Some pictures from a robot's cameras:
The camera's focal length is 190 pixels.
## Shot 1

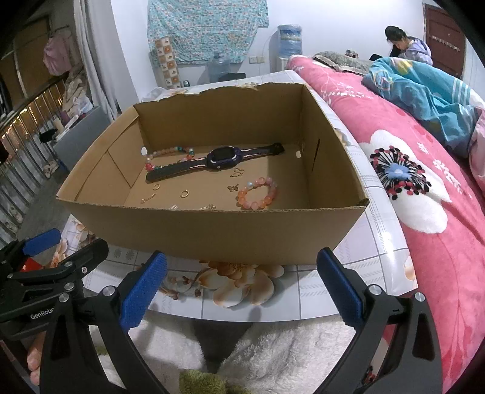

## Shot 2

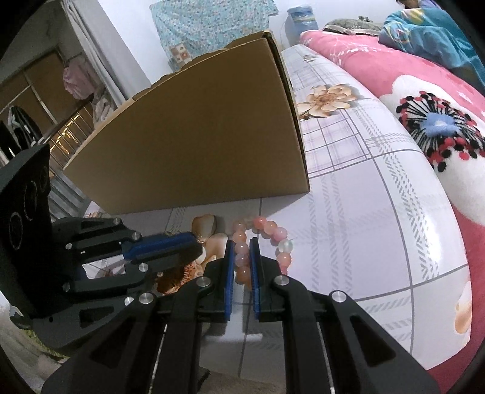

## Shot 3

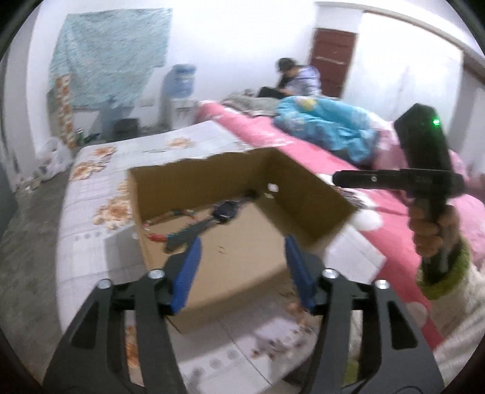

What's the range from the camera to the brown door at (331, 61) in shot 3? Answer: 2172 millimeters
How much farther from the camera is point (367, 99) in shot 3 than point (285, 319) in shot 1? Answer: 1799 millimeters
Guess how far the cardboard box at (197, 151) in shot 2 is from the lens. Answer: 120 millimeters
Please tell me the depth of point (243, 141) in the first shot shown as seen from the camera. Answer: 322 millimeters
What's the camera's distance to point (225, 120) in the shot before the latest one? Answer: 97 millimeters
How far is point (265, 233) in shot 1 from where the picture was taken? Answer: 124 millimeters
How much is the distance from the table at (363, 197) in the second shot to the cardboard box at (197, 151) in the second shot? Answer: 120 millimeters
